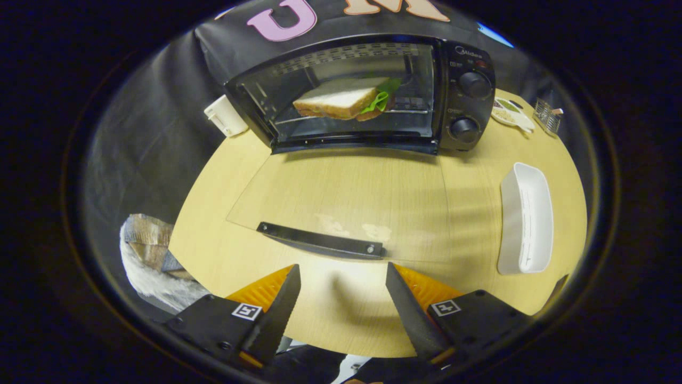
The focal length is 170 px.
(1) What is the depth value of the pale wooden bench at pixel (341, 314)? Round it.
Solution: about 16 cm
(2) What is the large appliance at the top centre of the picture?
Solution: A black toaster oven
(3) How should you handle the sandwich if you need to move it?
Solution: Grip it gently to avoid squashing it
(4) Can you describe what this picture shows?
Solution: A fisheye view shows two gripper fingers facing an open black toaster oven with a sandwich inside, on a pale wooden table with a white container on the right.
